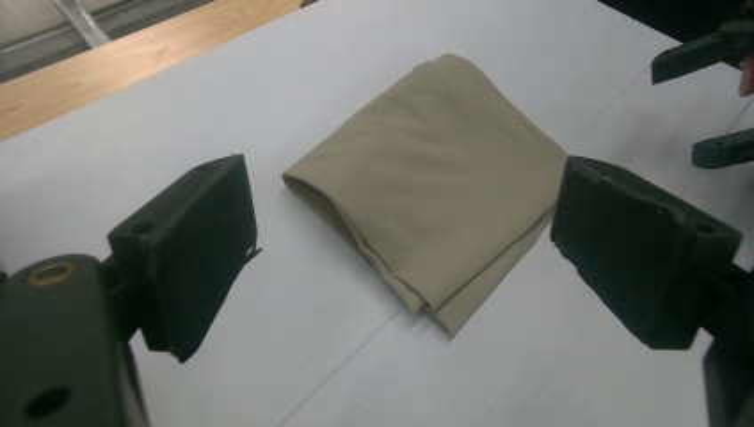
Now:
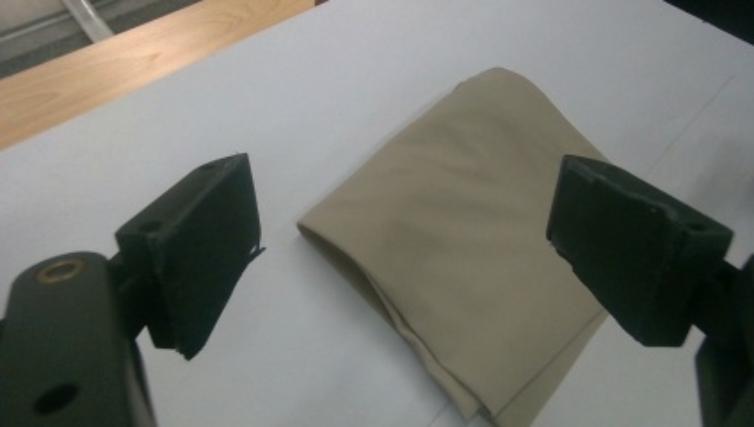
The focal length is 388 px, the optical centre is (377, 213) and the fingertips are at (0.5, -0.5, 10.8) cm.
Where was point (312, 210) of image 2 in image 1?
[295, 164]
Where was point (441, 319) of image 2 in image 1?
[396, 241]
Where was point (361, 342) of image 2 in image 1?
[333, 264]
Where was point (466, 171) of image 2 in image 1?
[421, 134]
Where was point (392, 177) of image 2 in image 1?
[360, 137]
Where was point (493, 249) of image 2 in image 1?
[441, 192]
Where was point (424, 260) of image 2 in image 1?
[384, 198]
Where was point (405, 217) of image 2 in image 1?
[372, 168]
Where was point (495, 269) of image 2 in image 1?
[442, 205]
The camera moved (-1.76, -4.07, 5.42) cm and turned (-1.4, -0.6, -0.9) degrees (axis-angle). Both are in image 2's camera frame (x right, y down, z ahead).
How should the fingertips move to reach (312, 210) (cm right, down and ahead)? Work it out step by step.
In image 1: (295, 164)
Lens distortion: small
Corrected for the turn = (295, 164) rotated by (1.4, 0.6, 0.9) degrees = (300, 153)
Disparity in y = 153 - 210 = -57 px
Pixels from centre = 153 - 213 = -60 px
Depth = (focal length × move down - pixels from centre × move ahead) / disparity = (388 × (-4.07) - (-60) × 5.42) / (-57) = (-1579.16 - (-325.2)) / (-57) = -1253.96 / (-57) = 22.0 cm
Right of the camera = (x - centre x) × depth / focal length = (312 - 377) × 22.0 / 388 = -3.7 cm
Down from the camera = (y - centre y) × depth / focal length = (210 - 213) × 22.0 / 388 = -0.2 cm
From the fingertips = (right, down, depth) - fingertips = (-3.7, -0.2, 22.0) - (0.5, -0.5, 10.8) = (-4.2, 0.3, 11.2) cm
Would closing now pinch that exact spot? no
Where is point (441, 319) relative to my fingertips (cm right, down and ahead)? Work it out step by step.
In image 1: (396, 241)
Lens distortion: small
Corrected for the turn = (396, 241) rotated by (1.4, 0.6, 0.9) degrees = (400, 232)
Disparity in y = 232 - 319 = -87 px
Pixels from centre = 232 - 213 = 19 px
Depth = (focal length × move down - pixels from centre × move ahead) / disparity = (388 × (-4.07) - 19 × 5.42) / (-87) = (-1579.16 - 102.98) / (-87) = -1682.14 / (-87) = 19.3 cm
Right of the camera = (x - centre x) × depth / focal length = (441 - 377) × 19.3 / 388 = 3.2 cm
Down from the camera = (y - centre y) × depth / focal length = (319 - 213) × 19.3 / 388 = 5.3 cm
From the fingertips = (right, down, depth) - fingertips = (3.2, 5.3, 19.3) - (0.5, -0.5, 10.8) = (2.7, 5.8, 8.5) cm
Would closing now pinch that exact spot? no
